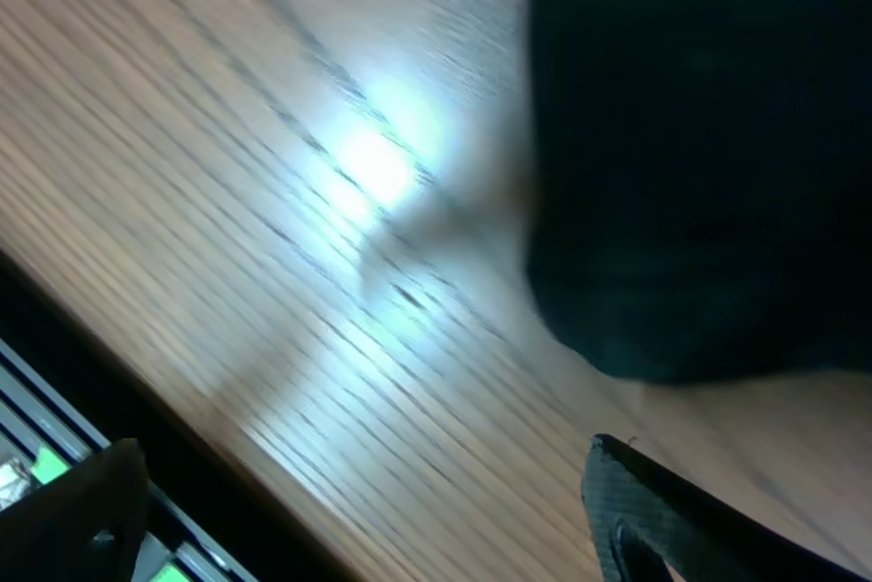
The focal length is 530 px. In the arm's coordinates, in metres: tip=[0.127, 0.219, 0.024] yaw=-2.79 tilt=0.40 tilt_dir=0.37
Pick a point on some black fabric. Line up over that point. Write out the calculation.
Black fabric: pixel (709, 235)
Going straight down, the gripper lands at: (424, 369)
Gap right in the image ≈ 0.049 m
Gap up in the image ≈ 0.042 m
Image right, in the arm's axes = (cos(yaw), sin(yaw)) = (cos(-2.79), sin(-2.79)) = (-0.939, -0.344)
Image up, in the arm's axes = (-sin(yaw), cos(yaw)) = (0.344, -0.939)
Move = gap right * image right + gap up * image up = 0.049 * (-0.939, -0.344) + 0.042 * (0.344, -0.939) = (-0.032, -0.056) m
Goal = tip + move = (0.127, 0.219) + (-0.032, -0.056) = (0.095, 0.163) m
Length of the move = sqrt((-0.032)^2 + (-0.056)^2) = 0.064 m
Lined up already (within 0.02 m)? 0.064 >= 0.02, so no
